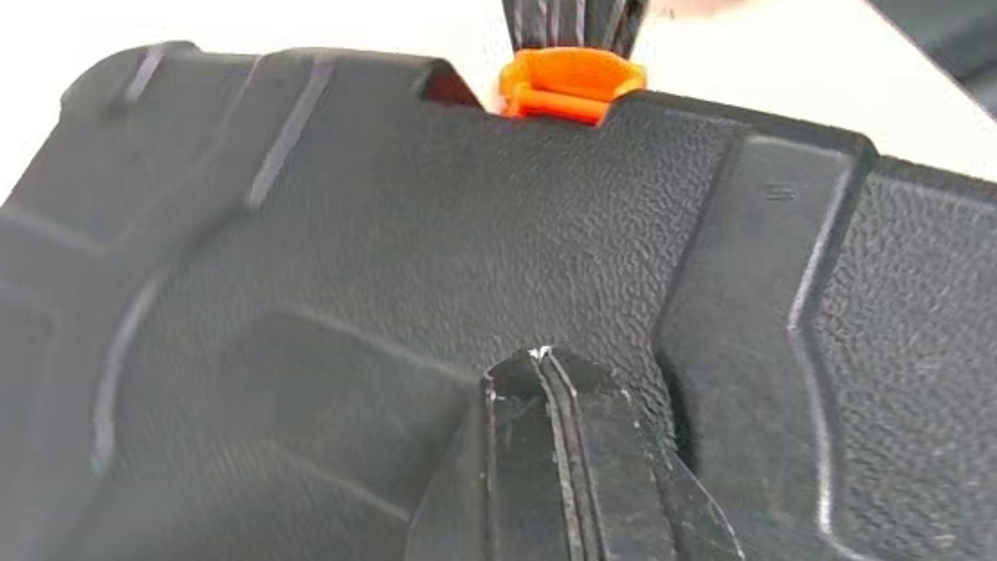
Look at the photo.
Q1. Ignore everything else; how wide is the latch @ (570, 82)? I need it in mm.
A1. 13 millimeters

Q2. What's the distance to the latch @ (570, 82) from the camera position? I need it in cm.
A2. 13.3 centimeters

